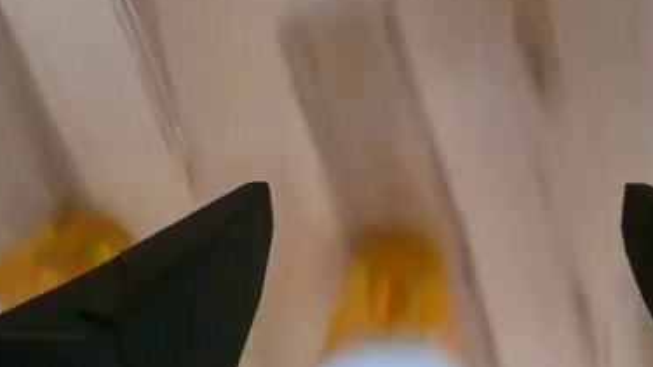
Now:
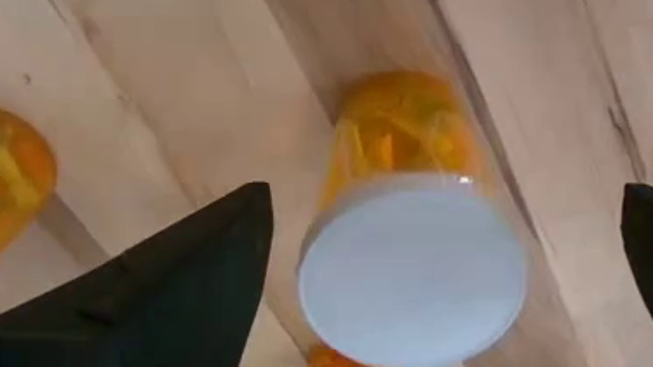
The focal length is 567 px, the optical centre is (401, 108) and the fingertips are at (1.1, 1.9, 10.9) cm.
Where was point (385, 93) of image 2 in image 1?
[390, 248]
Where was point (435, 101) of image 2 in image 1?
[427, 264]
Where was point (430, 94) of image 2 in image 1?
[428, 254]
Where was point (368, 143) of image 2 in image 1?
[375, 297]
